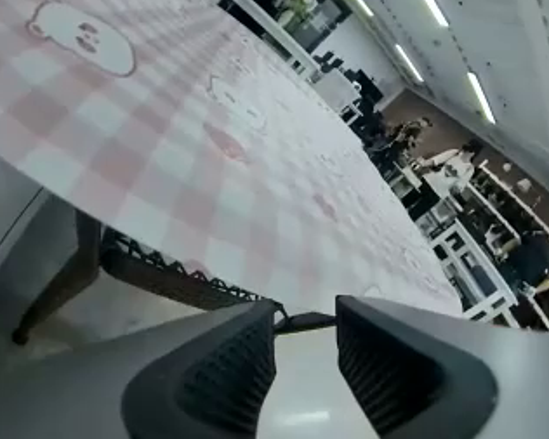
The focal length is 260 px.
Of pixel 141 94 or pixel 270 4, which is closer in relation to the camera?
pixel 141 94

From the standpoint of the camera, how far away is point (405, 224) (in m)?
0.500

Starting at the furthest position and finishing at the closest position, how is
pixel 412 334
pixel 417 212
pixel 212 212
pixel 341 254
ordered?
pixel 417 212 → pixel 341 254 → pixel 212 212 → pixel 412 334

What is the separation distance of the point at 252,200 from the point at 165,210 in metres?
0.063

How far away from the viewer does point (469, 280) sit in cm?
176.9

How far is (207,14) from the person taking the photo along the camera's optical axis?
0.426m

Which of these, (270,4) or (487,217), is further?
(487,217)

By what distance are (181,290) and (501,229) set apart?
14.418ft

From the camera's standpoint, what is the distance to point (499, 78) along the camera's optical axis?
103.50 inches

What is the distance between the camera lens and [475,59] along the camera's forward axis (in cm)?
279.4

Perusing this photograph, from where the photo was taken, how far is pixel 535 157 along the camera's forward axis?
2.943 metres

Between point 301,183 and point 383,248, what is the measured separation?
0.135 m

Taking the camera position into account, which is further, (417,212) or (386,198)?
(417,212)

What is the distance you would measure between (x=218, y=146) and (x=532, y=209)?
4695 millimetres

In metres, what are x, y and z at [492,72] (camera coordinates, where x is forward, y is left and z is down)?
(2.657, -3.160, -2.007)

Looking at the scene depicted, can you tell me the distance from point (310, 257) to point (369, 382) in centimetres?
9.4

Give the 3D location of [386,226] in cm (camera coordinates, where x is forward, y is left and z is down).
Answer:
(37.6, -16.6, 1.4)

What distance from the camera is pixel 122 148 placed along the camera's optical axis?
116 mm

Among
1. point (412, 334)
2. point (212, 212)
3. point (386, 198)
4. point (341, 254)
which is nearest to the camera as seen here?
point (412, 334)

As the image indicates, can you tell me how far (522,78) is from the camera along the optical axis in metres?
2.193

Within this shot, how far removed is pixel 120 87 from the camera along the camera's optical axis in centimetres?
13.5

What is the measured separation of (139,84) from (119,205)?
3.85 inches

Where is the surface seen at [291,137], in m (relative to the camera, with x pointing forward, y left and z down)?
(0.306, -0.019, -0.098)
